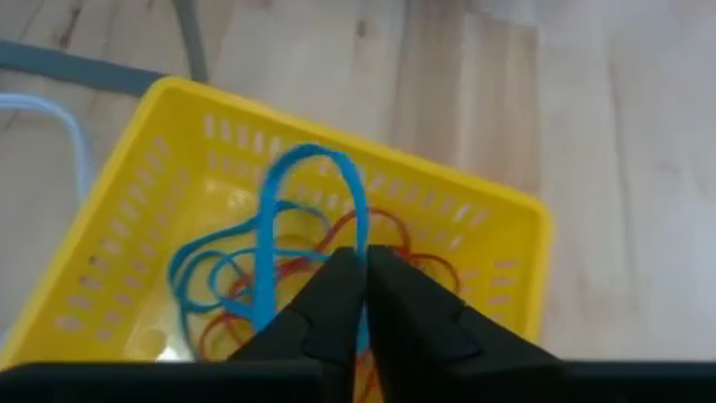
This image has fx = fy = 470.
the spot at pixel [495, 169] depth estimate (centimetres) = 24
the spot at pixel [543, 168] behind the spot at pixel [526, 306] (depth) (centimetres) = 9
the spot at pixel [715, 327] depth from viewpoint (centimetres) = 23
